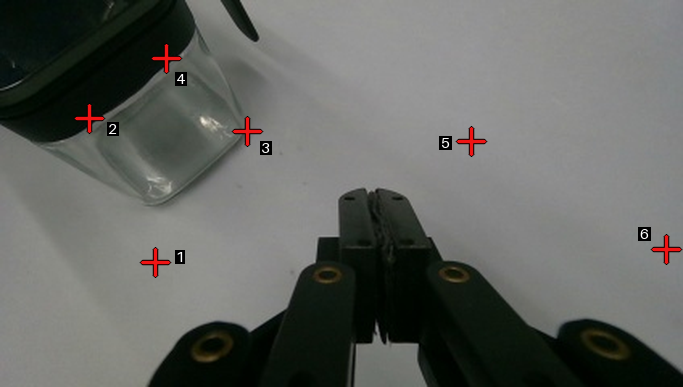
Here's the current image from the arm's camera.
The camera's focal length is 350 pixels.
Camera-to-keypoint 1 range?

6.5 inches

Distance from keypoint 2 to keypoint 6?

9.1 inches

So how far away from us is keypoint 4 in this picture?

4.7 inches

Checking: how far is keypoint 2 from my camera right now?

4.5 inches

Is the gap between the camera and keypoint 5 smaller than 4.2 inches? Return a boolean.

false

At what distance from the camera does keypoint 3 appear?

7.5 inches

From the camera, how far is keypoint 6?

5.9 inches

